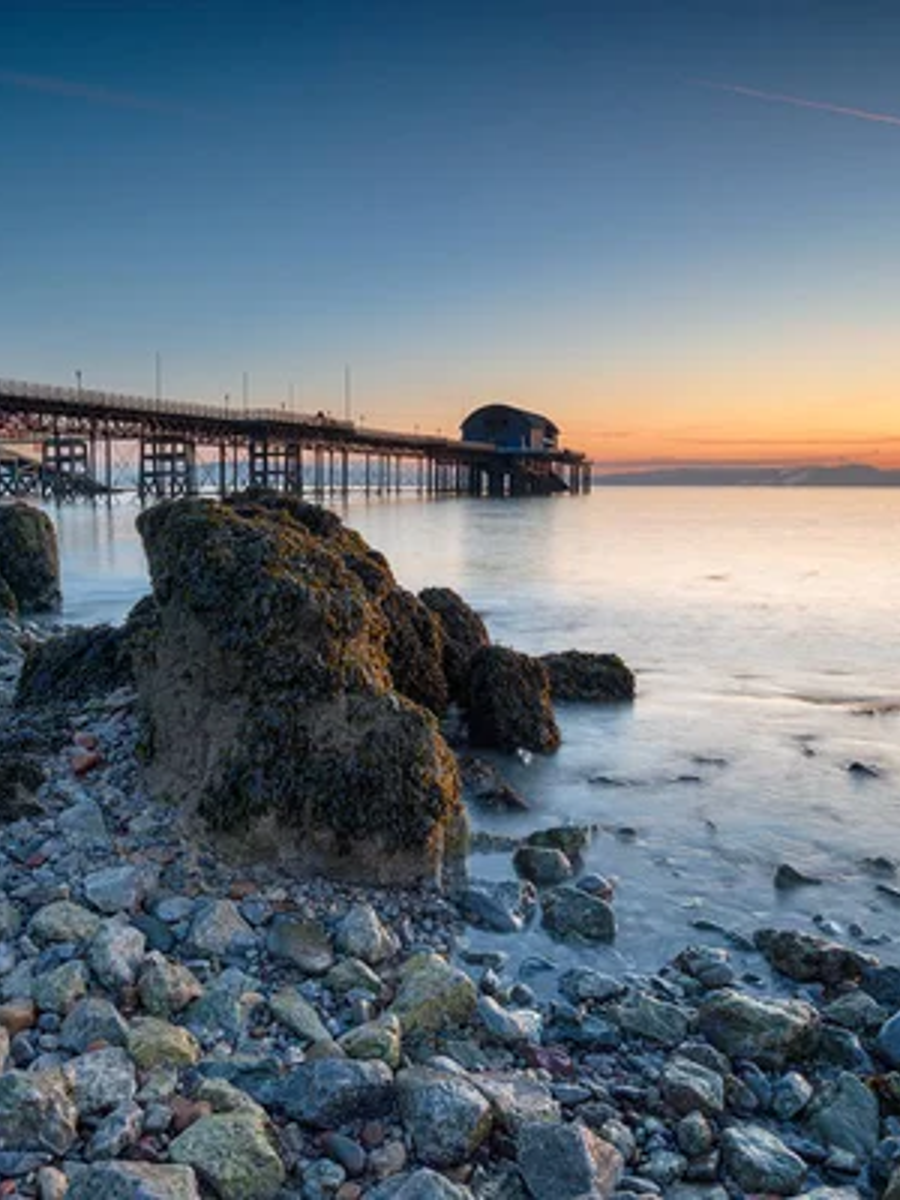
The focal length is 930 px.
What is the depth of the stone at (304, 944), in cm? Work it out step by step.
Endpoints: (267, 944), (331, 944)
Physical span ≈ 29.9 cm
Apparent span = 331 - 267 = 64 px
Depth = focal length × physical span / apparent span = 930 × 29.9 / 64 = 434.5 cm
